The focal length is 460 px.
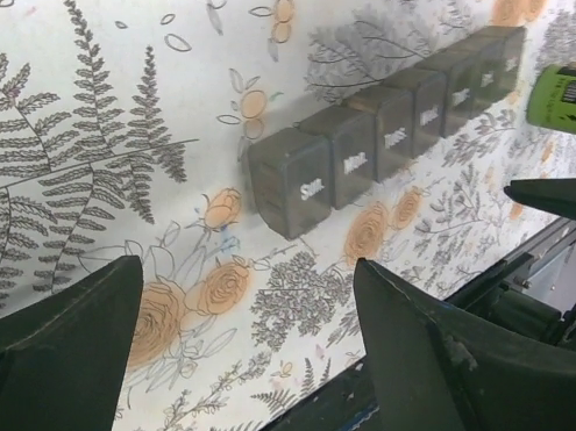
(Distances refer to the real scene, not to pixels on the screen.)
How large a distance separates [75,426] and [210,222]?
101 mm

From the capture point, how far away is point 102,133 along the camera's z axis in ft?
0.45

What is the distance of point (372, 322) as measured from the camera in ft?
0.43

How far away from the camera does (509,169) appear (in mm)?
407

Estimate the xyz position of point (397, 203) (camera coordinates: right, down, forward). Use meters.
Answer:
(0.067, -0.007, 0.288)

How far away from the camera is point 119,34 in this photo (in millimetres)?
131

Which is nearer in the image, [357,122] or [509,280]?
[357,122]

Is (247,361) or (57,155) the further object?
(247,361)

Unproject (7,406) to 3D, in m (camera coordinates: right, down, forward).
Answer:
(-0.044, 0.030, 0.067)

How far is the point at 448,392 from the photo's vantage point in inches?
3.23

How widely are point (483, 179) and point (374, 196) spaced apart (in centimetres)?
15.3

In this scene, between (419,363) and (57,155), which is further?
(57,155)

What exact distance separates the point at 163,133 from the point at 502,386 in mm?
126

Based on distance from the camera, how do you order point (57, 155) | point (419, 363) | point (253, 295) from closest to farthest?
1. point (419, 363)
2. point (57, 155)
3. point (253, 295)

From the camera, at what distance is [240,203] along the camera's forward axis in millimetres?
192

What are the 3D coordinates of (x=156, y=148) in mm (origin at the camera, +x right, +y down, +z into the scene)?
(-45, -23, 154)

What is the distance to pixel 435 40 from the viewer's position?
252 millimetres

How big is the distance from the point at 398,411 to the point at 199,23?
0.423 feet

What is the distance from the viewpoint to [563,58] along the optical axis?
402 millimetres

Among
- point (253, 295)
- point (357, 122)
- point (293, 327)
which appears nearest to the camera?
point (357, 122)

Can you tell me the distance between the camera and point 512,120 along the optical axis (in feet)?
1.22

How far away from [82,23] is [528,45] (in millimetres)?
326

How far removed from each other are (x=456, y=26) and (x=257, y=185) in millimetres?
161
